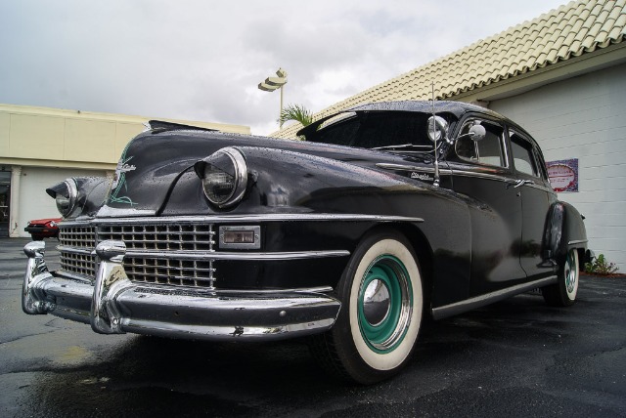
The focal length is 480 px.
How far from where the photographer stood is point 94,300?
81.2 inches

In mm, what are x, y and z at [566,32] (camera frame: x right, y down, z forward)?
(3995, -2779, 7617)

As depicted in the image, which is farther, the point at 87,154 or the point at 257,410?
the point at 87,154

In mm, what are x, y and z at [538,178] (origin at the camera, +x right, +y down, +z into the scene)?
(2026, -277, 4348)

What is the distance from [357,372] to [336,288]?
0.41 metres

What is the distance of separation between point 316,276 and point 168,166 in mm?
1037

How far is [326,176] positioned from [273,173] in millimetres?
256

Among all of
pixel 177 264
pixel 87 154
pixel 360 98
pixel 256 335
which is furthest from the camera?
pixel 87 154

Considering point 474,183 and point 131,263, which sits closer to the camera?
point 131,263

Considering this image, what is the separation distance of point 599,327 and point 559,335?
1.64 ft

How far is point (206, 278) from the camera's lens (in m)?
2.03

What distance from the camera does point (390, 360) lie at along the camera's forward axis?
7.79 ft

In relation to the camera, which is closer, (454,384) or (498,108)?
(454,384)

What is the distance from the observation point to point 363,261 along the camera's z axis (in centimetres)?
221

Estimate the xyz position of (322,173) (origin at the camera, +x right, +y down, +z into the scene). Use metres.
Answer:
(0.04, -0.16, 2.16)

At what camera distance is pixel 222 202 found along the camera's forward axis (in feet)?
6.70

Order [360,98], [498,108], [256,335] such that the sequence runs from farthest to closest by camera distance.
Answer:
1. [360,98]
2. [498,108]
3. [256,335]

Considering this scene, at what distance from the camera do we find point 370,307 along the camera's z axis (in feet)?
7.72

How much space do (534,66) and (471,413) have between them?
21.9 feet

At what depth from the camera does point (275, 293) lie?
6.39 feet

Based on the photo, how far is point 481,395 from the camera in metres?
2.26

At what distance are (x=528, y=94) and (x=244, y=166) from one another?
7.36 metres

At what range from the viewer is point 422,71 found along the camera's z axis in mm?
10773
